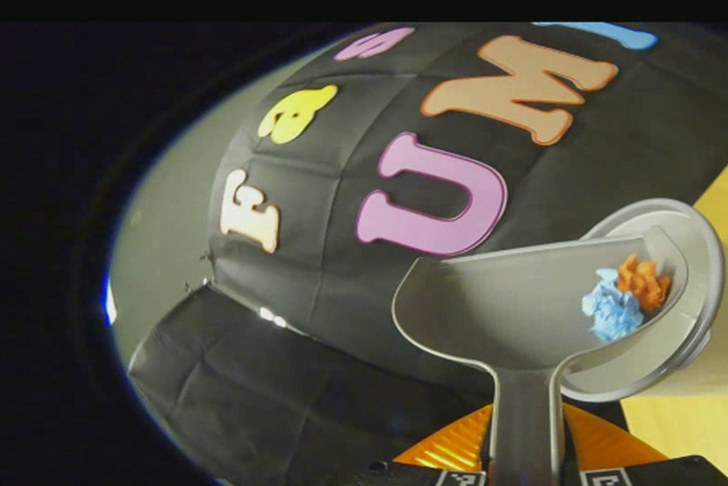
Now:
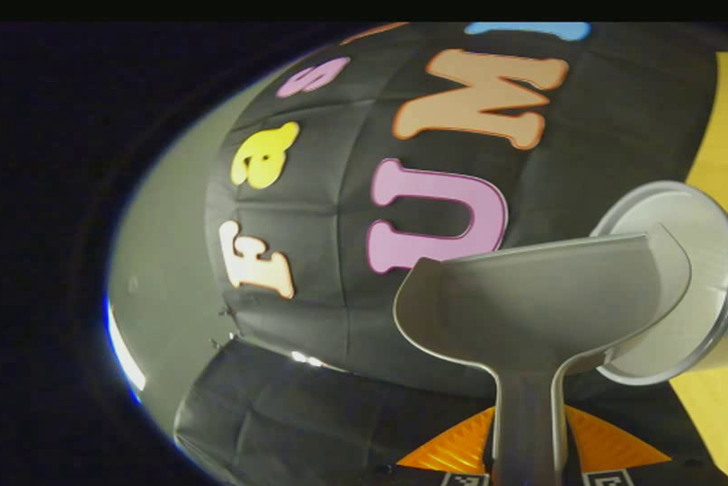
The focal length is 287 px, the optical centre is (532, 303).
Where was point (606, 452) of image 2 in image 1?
on the gripper
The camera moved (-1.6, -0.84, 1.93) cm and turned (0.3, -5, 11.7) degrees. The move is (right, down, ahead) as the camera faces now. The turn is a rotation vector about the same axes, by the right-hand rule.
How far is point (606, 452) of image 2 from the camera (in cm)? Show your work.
Match in image 1: it moves with the camera, so can't triangulate
Depth: about 8.7 cm
